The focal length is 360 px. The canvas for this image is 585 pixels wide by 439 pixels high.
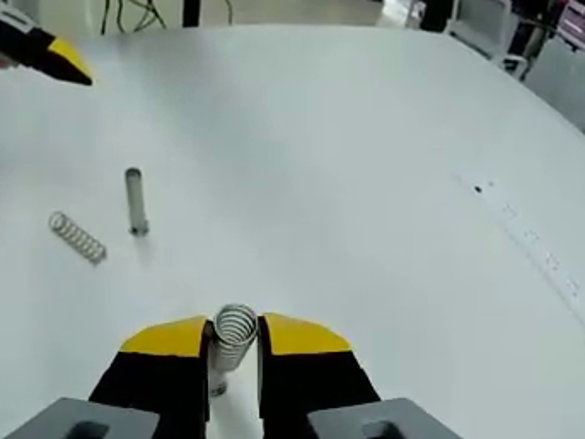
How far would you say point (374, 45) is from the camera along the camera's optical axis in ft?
2.20

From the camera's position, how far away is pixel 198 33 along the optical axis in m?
0.54

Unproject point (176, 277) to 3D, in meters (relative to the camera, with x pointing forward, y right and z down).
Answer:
(0.241, -0.079, 0.042)

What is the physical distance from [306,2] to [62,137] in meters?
4.09

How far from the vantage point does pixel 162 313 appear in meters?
0.22

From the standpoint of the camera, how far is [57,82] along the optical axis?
363mm

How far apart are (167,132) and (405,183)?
25.3cm

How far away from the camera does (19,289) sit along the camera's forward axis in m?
0.19

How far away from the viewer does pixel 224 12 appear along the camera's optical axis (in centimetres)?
277.0

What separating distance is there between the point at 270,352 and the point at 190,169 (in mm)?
252

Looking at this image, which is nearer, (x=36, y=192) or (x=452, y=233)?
(x=36, y=192)

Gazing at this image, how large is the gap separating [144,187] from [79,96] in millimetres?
180

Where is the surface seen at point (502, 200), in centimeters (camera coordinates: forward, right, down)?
(39.7, 26.3, -1.2)

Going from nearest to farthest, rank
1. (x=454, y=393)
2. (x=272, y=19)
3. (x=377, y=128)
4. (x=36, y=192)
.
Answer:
(x=454, y=393) → (x=36, y=192) → (x=377, y=128) → (x=272, y=19)

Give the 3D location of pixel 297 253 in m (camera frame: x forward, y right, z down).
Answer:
(0.281, 0.004, 0.026)

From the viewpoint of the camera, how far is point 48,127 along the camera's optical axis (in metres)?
0.31

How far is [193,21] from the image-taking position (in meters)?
0.62

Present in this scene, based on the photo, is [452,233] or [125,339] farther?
[452,233]

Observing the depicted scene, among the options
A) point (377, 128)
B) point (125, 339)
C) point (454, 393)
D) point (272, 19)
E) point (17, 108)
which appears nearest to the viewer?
point (125, 339)

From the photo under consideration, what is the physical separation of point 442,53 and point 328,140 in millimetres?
582

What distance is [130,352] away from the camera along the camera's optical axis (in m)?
0.08

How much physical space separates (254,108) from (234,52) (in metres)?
0.17

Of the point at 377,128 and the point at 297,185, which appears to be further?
the point at 377,128
